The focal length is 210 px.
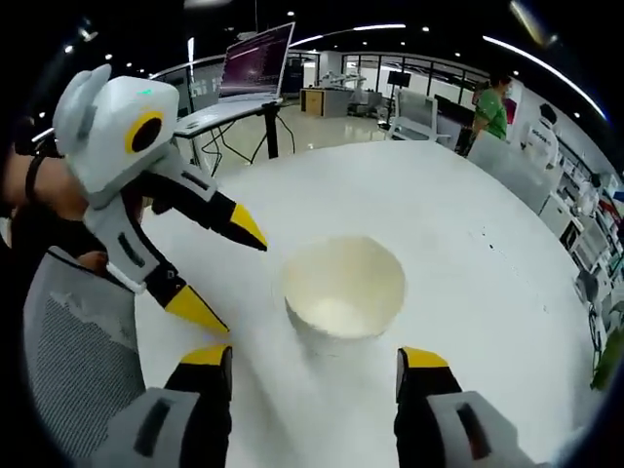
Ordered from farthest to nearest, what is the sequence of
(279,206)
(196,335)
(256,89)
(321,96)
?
(321,96) → (256,89) → (279,206) → (196,335)

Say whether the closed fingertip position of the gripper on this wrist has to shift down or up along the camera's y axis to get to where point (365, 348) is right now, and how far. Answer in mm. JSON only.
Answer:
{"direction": "down", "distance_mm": 51}

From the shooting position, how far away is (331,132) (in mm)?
2892

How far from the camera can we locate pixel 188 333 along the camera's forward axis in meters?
0.190

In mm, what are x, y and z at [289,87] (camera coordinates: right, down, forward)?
(-622, -4153, 4093)

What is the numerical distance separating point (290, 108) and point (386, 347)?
585.3 centimetres

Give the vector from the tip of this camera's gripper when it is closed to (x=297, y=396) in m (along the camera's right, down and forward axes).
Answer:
(-0.026, 0.086, 0.029)

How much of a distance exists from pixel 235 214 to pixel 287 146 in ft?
8.493

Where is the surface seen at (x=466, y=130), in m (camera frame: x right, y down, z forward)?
(2.468, -1.889, 2.191)

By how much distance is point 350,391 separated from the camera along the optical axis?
160 mm

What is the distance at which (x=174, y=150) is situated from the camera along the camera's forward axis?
131 mm

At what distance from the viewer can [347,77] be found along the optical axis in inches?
132.87

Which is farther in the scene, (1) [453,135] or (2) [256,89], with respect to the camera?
(1) [453,135]

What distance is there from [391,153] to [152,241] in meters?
0.686

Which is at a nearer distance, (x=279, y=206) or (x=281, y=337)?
(x=281, y=337)

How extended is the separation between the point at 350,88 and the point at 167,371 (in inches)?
201.42

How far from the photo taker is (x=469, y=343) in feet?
0.599

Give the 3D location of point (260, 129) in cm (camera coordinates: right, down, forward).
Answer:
(-94.5, -214.0, 318.1)

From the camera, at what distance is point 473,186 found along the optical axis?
49.0 centimetres

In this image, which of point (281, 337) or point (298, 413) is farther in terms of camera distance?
point (281, 337)

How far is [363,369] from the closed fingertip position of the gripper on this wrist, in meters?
0.092

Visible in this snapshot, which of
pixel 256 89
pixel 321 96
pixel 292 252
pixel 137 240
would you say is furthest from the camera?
pixel 321 96

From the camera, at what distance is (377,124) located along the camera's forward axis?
140.87 inches

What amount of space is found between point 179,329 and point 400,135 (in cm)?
183.1

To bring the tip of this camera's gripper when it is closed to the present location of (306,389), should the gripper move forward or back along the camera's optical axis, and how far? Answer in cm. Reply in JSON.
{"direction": "forward", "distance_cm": 3.4}

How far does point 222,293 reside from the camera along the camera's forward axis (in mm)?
231

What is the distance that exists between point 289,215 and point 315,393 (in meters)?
0.263
